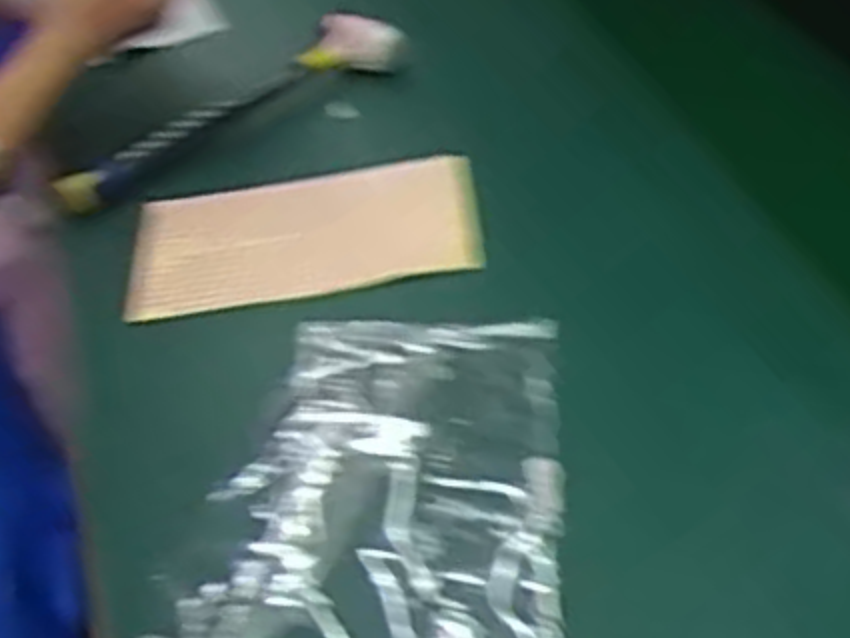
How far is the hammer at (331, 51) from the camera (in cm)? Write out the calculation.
Opposite edges: (52, 188), (399, 28)
Physical span parallel to the image plane: about 25.2 cm
Apparent span = sqrt((399 - 52)^2 + (188 - 28)^2) = 382 px
Focal length: about 1210 px
Depth = focal length * physical span / apparent span = 1210 * 25.2 / 382 = 79.8 cm
